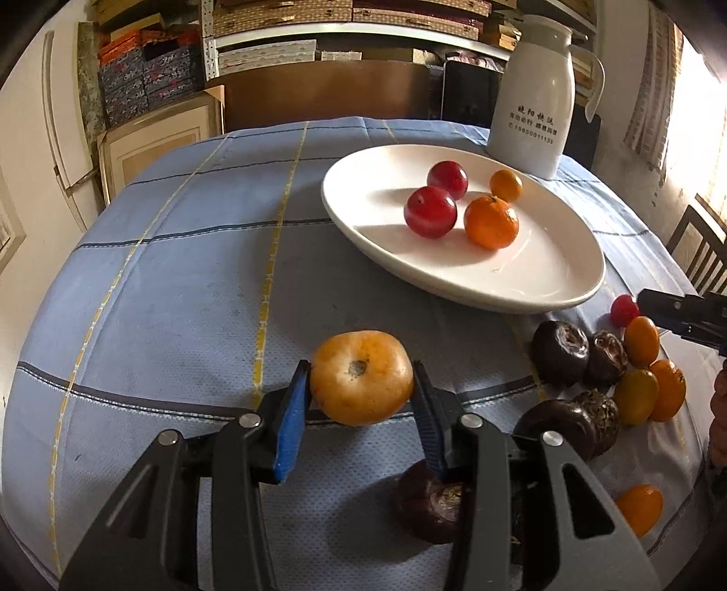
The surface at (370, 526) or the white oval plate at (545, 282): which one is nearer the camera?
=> The surface at (370, 526).
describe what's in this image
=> A black gripper holds a round yellowish-orange fruit over a table with a blue cloth, with a white plate of red and orange fruit, a white jug, and more dark, orange and red fruit on the right.
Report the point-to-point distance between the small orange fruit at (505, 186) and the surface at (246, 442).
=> 30.4 cm.
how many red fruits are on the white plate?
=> Two
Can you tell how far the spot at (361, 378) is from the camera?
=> 10.1 cm.
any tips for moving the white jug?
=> Grip the handle and keep it upright
